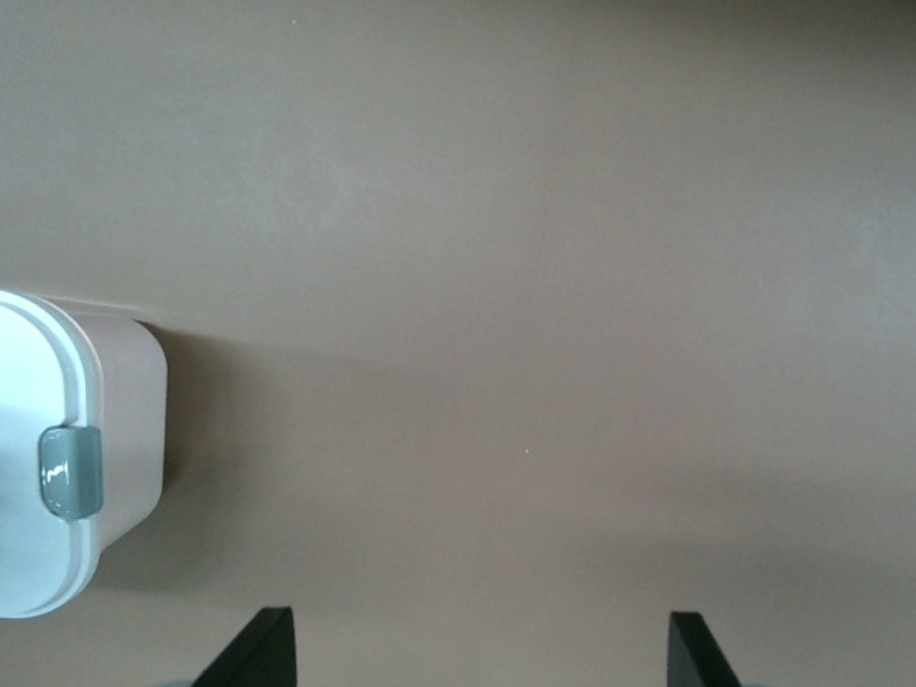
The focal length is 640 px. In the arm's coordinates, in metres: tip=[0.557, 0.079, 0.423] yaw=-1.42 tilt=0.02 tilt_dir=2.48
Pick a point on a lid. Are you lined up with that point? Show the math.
Lid: pixel (50, 365)
Going straight down, the gripper lands at: (520, 402)
Offset right in the image ~ -0.321 m
Offset up in the image ~ 0.051 m
Image right, in the arm's axes = (cos(yaw), sin(yaw)) = (cos(-1.42), sin(-1.42)) = (0.150, -0.989)
Image up, in the arm's axes = (-sin(yaw), cos(yaw)) = (0.989, 0.150)
Move = offset right * image right + offset up * image up = -0.321 * (0.150, -0.989) + 0.051 * (0.989, 0.150) = (0.002, 0.325) m
Target = tip + move = (0.557, 0.079) + (0.002, 0.325) = (0.559, 0.404) m
Distance to move = sqrt(0.002**2 + 0.325**2) = 0.325 m
Lined up (within 0.02 m)? 0.325 >= 0.02, so no
